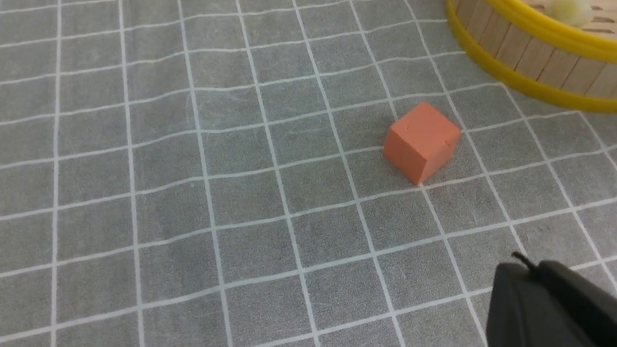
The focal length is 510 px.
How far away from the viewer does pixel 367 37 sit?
42.5cm

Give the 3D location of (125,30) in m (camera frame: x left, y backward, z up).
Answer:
(0.147, -0.420, 0.115)

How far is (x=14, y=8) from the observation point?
43.0 cm

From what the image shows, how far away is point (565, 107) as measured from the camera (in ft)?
1.29

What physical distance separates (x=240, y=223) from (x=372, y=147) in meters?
0.11

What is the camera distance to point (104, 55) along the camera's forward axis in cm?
40.4

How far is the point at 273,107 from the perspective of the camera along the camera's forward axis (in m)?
0.38

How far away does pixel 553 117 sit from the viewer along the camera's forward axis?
1.270ft

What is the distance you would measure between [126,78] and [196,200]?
4.80 inches

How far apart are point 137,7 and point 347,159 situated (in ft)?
0.74

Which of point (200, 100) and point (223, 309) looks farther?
point (200, 100)

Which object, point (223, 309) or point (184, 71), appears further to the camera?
point (184, 71)

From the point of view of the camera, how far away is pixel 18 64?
0.40m

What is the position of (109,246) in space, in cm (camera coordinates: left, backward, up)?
(12.1, -32.0, -4.5)

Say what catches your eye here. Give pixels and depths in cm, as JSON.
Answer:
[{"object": "orange cube", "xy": [421, 142], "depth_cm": 32.8}]

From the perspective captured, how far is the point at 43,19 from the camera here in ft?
1.39

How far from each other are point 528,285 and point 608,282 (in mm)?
264

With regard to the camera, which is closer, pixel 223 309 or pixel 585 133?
pixel 223 309
